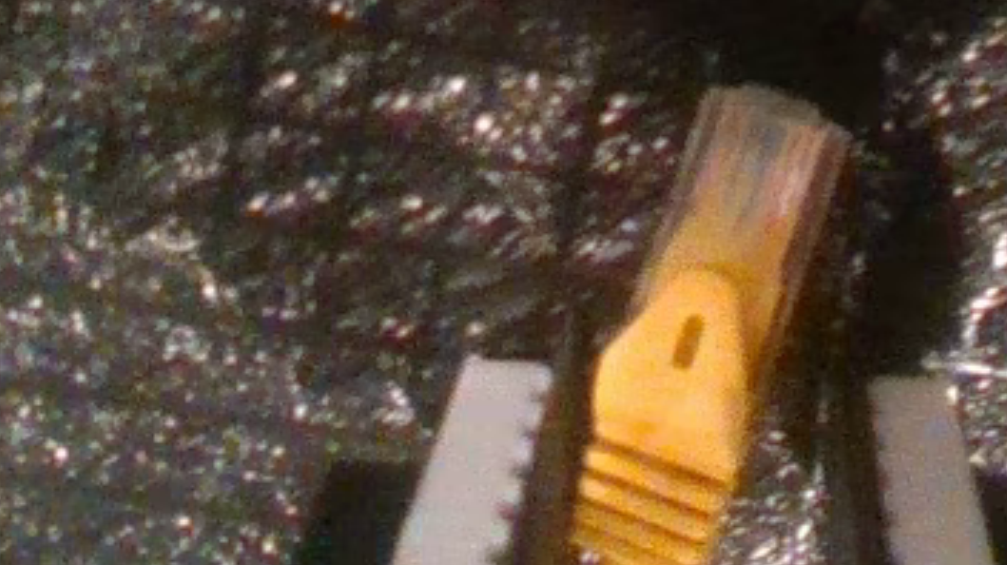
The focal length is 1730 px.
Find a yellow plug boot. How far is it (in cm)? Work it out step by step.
Pixel: (680, 378)
Endpoints: (596, 379), (747, 430)
Size in pixels = sqrt((747 - 596)^2 + (430 - 379)^2) = 159 px
Real size ≈ 1.2 cm
Depth = focal length * real size / size in pixels = 1730 * 1.2 / 159 = 13.1 cm
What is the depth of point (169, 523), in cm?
14.5
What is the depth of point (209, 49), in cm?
13.1
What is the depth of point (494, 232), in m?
0.14
